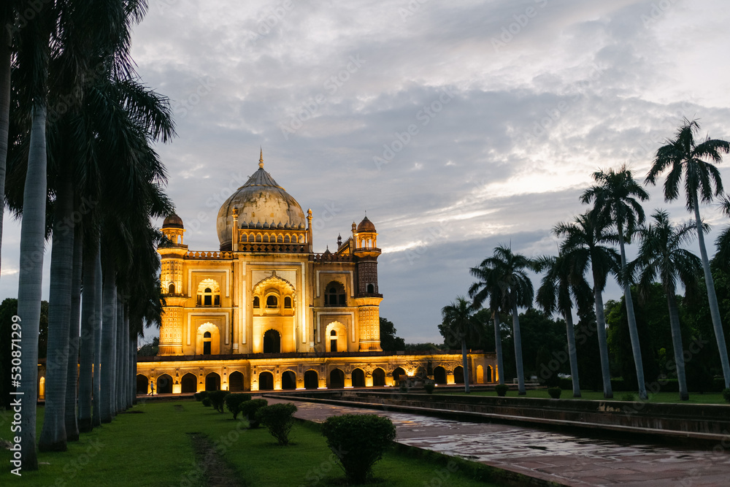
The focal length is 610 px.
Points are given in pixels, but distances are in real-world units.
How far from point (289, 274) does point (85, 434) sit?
3856 cm

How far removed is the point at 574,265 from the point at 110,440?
2215cm

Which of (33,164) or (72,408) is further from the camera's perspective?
(72,408)

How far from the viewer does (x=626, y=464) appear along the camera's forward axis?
7.66 m

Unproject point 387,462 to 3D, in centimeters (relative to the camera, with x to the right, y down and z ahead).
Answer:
(35, 343, 955)

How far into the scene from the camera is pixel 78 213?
528 inches

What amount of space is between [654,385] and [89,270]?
34954 millimetres

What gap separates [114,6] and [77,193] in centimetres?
490

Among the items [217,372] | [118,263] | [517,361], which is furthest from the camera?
[217,372]

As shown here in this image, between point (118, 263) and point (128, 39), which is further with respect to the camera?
point (118, 263)

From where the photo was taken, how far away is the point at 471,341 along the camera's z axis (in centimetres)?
4316

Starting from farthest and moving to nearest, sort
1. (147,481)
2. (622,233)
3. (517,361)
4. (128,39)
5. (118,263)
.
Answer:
(517,361) > (622,233) > (118,263) > (128,39) > (147,481)

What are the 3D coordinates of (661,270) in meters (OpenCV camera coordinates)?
(12.84, 1.17, 26.41)

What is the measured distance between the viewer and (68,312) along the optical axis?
1312cm

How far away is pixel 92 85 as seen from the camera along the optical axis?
483 inches

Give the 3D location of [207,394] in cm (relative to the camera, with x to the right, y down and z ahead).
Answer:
(-761, 731, 2953)

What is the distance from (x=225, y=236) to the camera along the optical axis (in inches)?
2315

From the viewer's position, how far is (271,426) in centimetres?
1275

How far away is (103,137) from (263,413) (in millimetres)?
6683

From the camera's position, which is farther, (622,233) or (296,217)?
(296,217)

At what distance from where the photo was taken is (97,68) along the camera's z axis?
38.2 feet

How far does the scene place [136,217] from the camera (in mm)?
13367

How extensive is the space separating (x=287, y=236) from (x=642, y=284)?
35.6 meters
